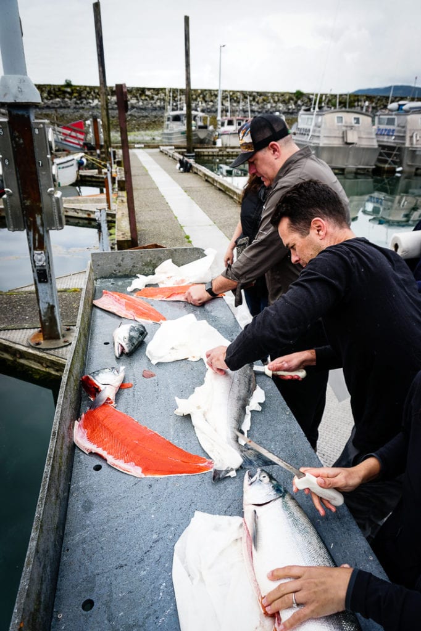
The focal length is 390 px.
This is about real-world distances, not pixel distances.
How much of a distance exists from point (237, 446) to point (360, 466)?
0.65m

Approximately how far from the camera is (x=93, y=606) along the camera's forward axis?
138cm

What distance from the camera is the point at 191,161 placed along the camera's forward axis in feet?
61.4

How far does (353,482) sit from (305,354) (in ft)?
3.31

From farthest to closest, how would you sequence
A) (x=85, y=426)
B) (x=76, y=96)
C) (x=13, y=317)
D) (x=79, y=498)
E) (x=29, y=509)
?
(x=76, y=96), (x=13, y=317), (x=29, y=509), (x=85, y=426), (x=79, y=498)

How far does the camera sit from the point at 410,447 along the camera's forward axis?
1.43m

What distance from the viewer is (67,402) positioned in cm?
205

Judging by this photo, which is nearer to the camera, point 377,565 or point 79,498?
point 377,565

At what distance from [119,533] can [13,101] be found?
3.99 metres

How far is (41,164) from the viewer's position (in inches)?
162

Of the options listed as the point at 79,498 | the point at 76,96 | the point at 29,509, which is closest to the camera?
the point at 79,498

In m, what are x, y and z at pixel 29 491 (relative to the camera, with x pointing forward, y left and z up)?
(4.06, 1.90, -1.84)

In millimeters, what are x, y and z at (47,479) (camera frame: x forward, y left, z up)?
(1506, 631, -638)

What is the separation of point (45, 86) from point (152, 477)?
209 ft

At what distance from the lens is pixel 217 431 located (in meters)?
2.18

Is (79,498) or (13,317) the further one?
(13,317)

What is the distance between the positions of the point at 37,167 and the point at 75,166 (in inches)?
679

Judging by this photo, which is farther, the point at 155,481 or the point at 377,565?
the point at 155,481

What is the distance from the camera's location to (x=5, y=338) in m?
5.14

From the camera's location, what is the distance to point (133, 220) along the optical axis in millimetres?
6852

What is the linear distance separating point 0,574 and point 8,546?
25cm

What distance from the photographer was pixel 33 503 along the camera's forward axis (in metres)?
3.96

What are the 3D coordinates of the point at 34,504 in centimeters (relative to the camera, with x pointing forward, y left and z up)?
(397, 180, -194)
